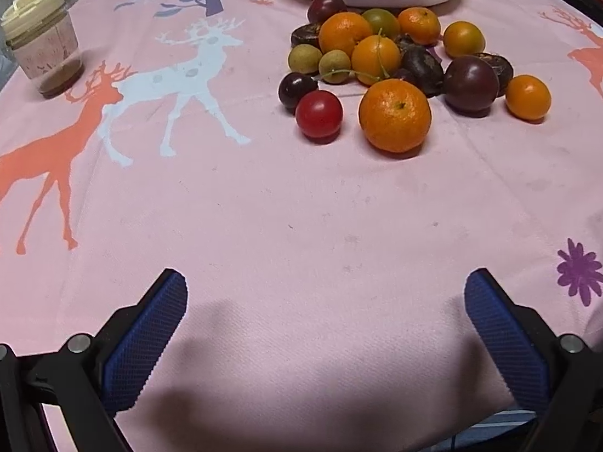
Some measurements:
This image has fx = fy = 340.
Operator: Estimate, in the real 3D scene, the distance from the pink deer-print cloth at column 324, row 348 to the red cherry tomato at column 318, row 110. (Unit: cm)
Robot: 13.3 centimetres
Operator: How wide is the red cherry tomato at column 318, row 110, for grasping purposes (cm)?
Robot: 2.9 centimetres
